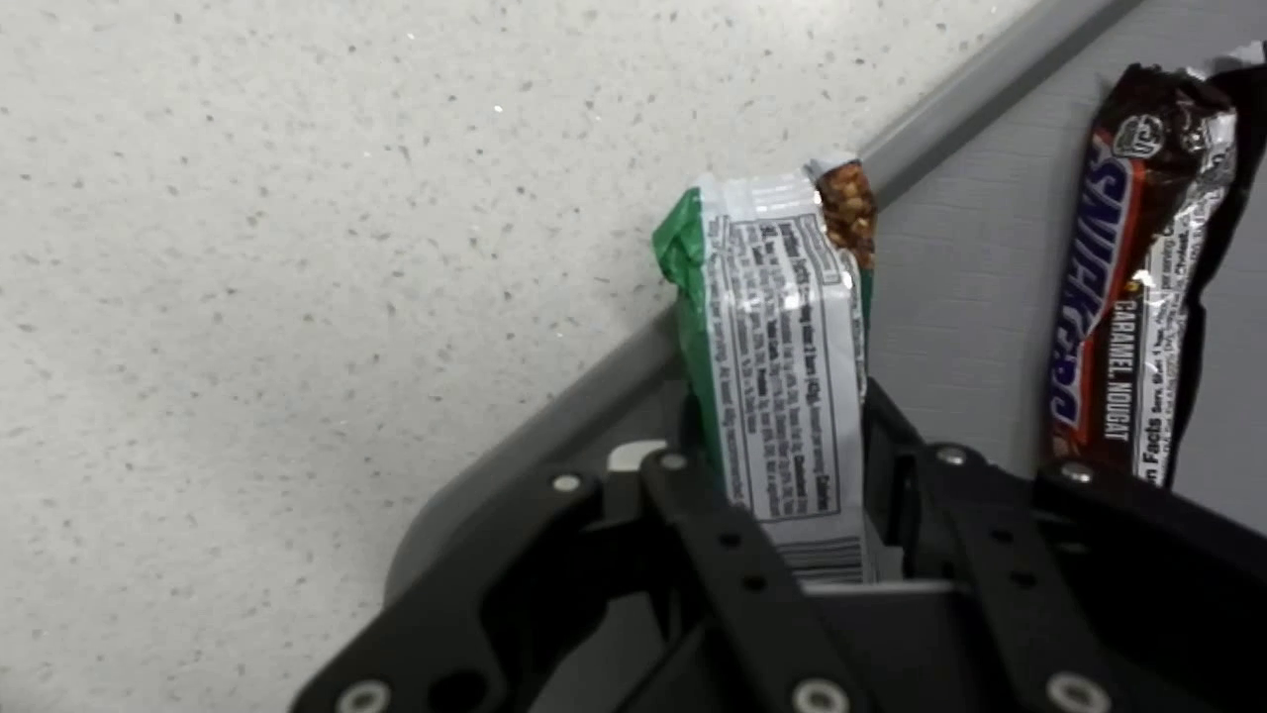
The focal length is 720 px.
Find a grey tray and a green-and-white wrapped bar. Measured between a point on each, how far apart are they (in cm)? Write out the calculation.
Grey tray: pixel (936, 327), depth ≈ 21.2 cm
Green-and-white wrapped bar: pixel (771, 286), depth ≈ 14.4 cm
Offset in the image plane ≈ 6.1 cm
Depth offset = 21.2 - 14.4 = 6.8 cm
Total distance = √(offset in the image plane² + depth offset²) = √(6.1² + 6.8²) = 9.1 cm
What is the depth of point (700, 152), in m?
0.199
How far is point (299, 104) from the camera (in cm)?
19.0
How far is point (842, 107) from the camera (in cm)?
19.8
